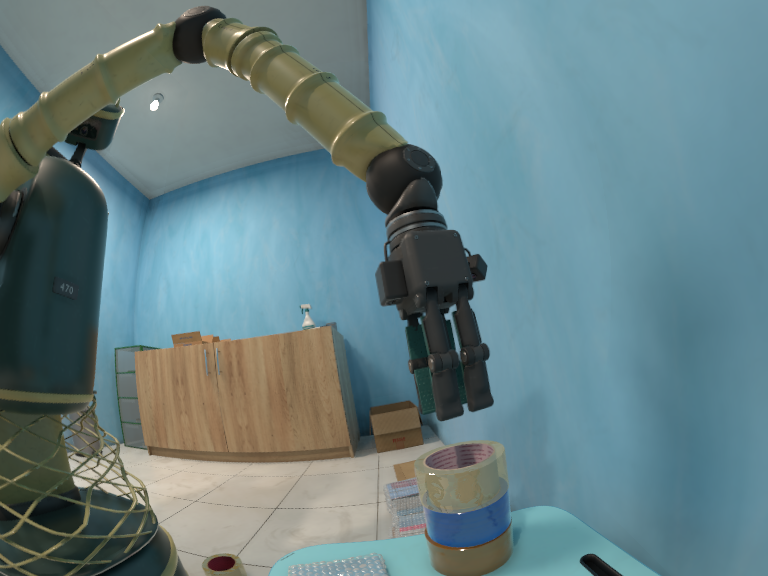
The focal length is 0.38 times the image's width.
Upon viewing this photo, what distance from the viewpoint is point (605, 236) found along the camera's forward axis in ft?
0.840

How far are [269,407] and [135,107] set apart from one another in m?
2.640

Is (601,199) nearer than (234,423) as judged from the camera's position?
Yes

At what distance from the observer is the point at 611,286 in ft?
0.847

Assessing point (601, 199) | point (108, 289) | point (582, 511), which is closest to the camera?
point (601, 199)

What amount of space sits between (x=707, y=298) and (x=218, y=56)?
0.652 meters

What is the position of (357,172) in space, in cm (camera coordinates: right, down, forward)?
(-3.1, -13.4, 31.7)

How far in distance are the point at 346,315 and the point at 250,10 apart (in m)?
2.404

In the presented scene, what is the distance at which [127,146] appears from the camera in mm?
1764

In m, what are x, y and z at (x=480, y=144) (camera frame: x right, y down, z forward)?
(0.196, -0.292, 0.517)

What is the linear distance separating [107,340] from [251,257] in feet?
5.487

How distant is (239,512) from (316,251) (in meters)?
1.997

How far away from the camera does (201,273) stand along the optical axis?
2.335m

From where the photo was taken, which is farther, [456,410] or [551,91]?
[551,91]

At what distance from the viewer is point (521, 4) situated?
0.233 meters

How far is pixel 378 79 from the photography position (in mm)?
1535

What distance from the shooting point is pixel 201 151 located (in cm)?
224.6

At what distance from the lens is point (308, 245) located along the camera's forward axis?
2408 mm

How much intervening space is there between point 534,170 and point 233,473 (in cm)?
183.7

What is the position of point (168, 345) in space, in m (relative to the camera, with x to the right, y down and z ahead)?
(-2.012, 0.537, 2.145)

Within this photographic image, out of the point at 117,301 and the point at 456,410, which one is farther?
the point at 117,301

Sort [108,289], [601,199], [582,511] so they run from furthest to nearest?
[108,289], [582,511], [601,199]

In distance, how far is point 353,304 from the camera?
227.4 cm
